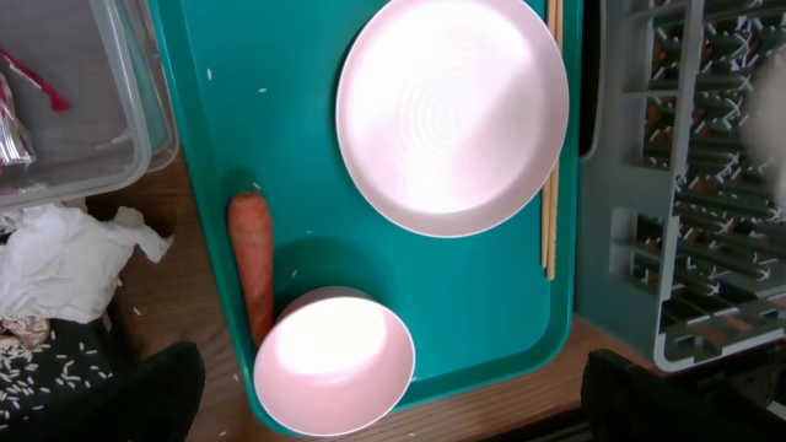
When laying out callouts, which side of the orange carrot, left or right, is nearer the gripper? Answer in JSON.
Answer:
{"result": "right"}
Taking the orange carrot as zero, is the gripper's sideways error toward the camera's left or right? Answer in JSON.
Answer:
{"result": "right"}
